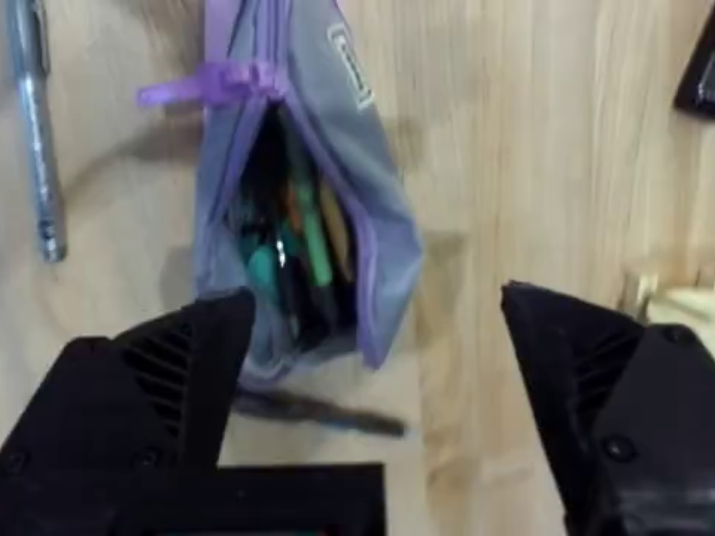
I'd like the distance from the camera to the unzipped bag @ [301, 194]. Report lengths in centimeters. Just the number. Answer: 28.7
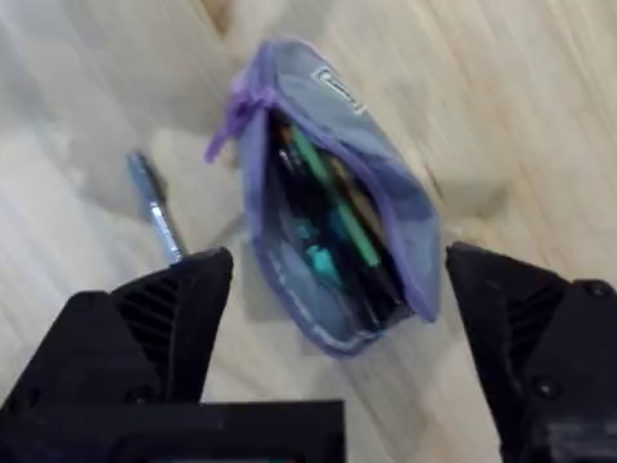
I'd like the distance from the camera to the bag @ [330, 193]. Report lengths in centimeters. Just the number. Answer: 31.8
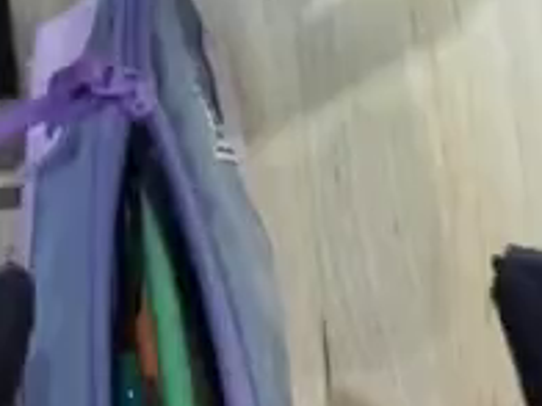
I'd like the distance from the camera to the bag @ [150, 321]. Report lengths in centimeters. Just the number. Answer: 29.2
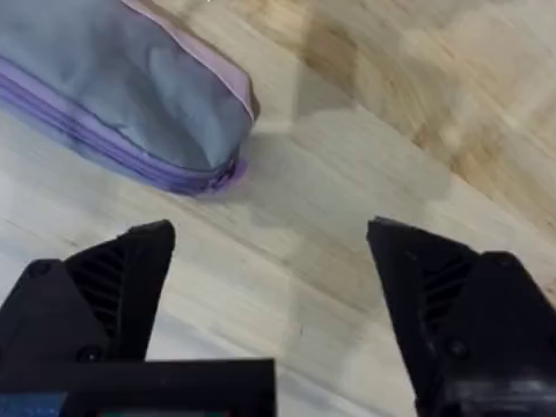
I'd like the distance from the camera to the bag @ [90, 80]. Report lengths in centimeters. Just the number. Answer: 19.0
